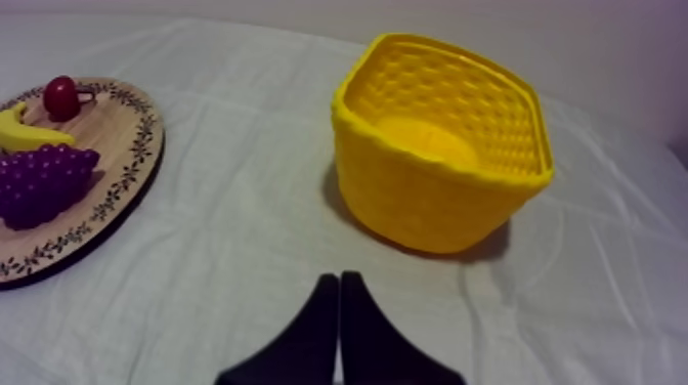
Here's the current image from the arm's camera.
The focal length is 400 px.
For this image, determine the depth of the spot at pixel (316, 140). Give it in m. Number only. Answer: 0.421
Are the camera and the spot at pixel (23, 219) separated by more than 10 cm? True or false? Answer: true
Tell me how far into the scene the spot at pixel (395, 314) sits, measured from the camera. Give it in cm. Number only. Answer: 29.4
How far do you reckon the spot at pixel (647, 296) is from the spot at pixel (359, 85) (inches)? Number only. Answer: 15.3
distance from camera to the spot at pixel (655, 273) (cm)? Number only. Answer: 37.4
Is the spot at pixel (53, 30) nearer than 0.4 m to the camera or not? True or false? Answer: false
